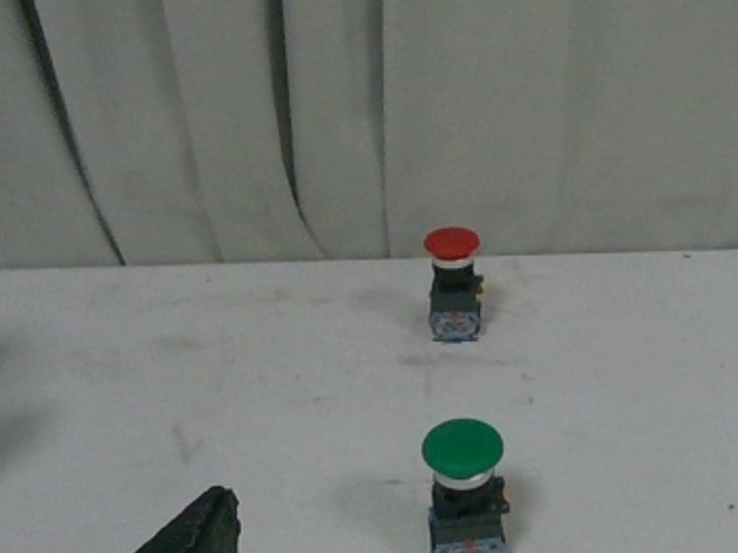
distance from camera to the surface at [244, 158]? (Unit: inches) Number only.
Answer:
25.9
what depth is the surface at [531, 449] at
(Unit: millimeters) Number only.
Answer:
489
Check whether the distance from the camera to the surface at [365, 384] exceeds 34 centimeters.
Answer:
Yep.
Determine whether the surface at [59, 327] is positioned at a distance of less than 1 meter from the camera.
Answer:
Yep.
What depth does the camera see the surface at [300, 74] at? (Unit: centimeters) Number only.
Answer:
61.5
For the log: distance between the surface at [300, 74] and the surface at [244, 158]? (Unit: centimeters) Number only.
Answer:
8.3
